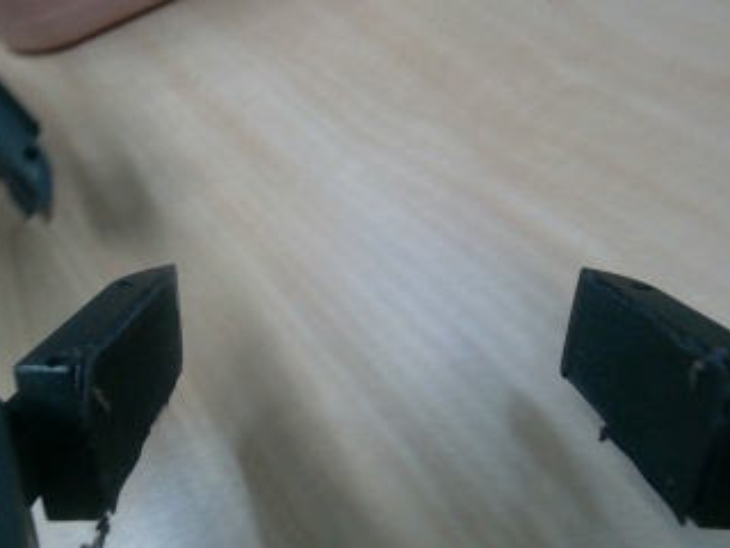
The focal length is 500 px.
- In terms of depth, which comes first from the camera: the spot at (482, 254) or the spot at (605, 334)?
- the spot at (605, 334)
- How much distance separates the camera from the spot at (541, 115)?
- 17.3 centimeters
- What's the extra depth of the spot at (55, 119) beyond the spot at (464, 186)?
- 2.7 centimeters
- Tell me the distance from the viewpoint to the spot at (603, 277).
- 8.8 centimeters
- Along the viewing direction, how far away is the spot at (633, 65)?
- 18.6 centimeters
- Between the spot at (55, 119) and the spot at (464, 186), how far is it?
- 15.7 centimeters
